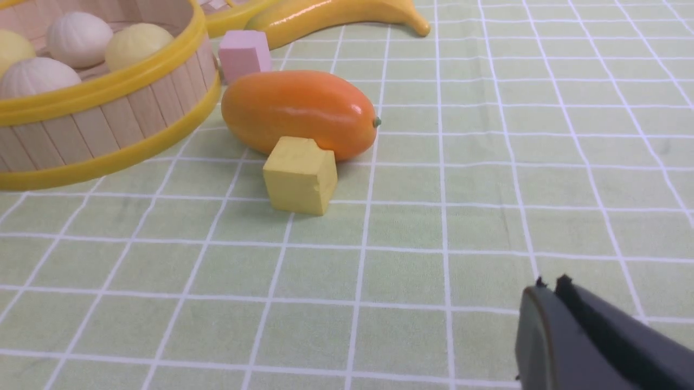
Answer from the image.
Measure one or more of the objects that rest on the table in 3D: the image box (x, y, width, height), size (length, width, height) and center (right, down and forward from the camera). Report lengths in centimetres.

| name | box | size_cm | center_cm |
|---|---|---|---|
| yellow cube | [263, 136, 74, 80] | [3.8, 3.5, 3.4] | [-2.7, -1.0, 31.6] |

